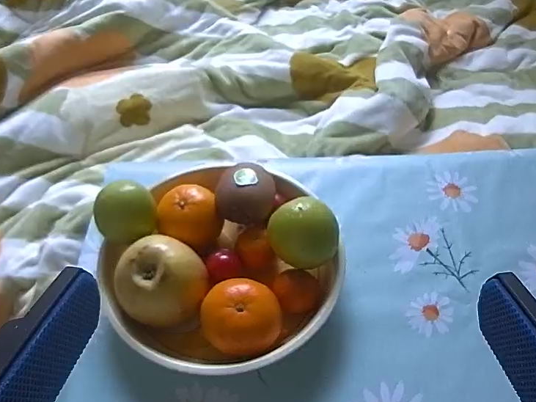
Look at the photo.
I'm curious how wide the kiwi is. Answer in millimetres. Roughly is fine.

48 mm.

Of the two, the kiwi and the bowl, which is closest to the camera?

The bowl.

How far does the camera sit from the small red fruit at (222,265)? Answer in millimetres. Roughly is fine.

339 mm.

